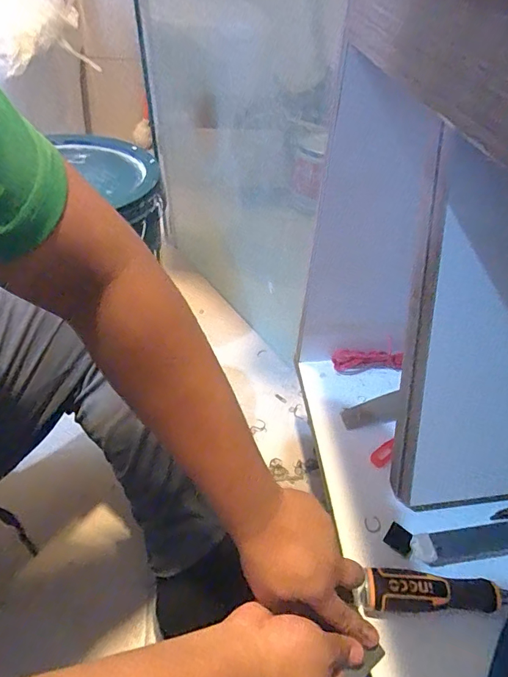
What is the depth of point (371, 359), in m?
0.615
